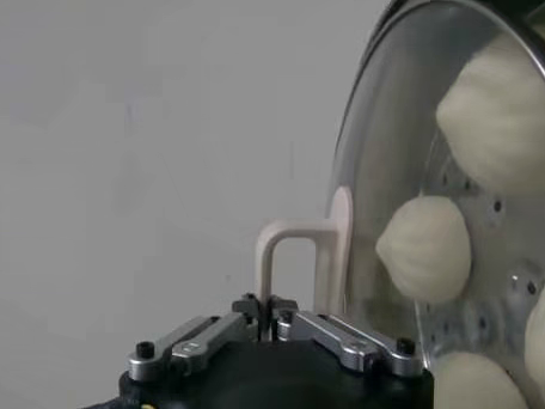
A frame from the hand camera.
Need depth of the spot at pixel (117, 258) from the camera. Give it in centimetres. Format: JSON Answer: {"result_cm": 54}
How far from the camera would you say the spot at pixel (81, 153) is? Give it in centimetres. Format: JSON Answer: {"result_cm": 52}
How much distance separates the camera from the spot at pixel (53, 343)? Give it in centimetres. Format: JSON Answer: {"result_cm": 56}
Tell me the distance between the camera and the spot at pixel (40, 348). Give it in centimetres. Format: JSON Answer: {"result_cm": 56}
